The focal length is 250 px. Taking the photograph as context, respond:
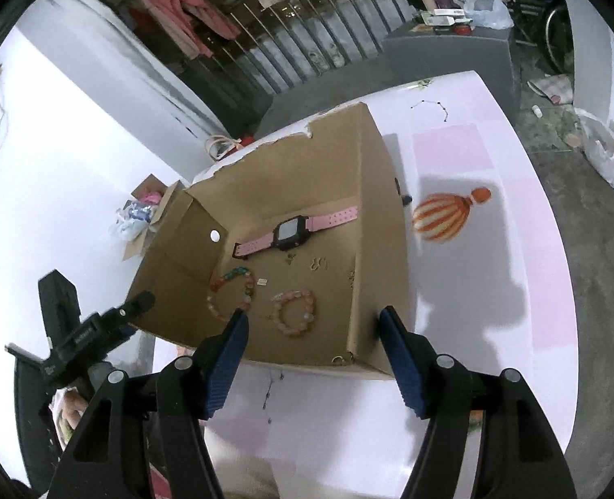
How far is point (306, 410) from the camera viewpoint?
0.672 feet

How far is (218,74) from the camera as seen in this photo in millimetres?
1840

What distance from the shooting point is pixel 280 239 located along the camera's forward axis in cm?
29.6

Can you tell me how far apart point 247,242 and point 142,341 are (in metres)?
1.62

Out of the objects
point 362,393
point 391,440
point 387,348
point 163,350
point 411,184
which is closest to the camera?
point 387,348

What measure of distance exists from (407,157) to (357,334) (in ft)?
0.85

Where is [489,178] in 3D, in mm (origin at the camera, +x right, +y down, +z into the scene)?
(195, -77, 208)

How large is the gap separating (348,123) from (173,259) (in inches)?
10.82

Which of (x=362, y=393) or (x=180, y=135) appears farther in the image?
(x=180, y=135)

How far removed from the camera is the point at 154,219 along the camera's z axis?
3.793 feet

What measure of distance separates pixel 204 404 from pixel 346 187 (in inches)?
10.36

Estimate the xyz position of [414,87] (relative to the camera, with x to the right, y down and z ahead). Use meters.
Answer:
(0.186, -0.285, 0.341)

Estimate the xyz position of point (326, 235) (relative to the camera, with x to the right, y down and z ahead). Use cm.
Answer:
(2.2, -1.6, 28.2)

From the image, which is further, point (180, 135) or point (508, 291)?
point (180, 135)

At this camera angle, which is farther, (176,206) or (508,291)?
(176,206)

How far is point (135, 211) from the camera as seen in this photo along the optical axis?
3.869 feet

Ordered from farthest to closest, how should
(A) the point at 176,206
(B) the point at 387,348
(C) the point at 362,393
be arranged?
(A) the point at 176,206 > (C) the point at 362,393 > (B) the point at 387,348

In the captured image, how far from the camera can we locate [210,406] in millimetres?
64

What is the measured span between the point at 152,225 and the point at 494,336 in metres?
1.44

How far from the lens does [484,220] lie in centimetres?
19.5

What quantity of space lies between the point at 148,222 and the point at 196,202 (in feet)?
3.65

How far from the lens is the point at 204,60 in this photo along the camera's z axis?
170.0 centimetres

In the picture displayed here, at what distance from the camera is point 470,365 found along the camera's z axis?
15.0 cm
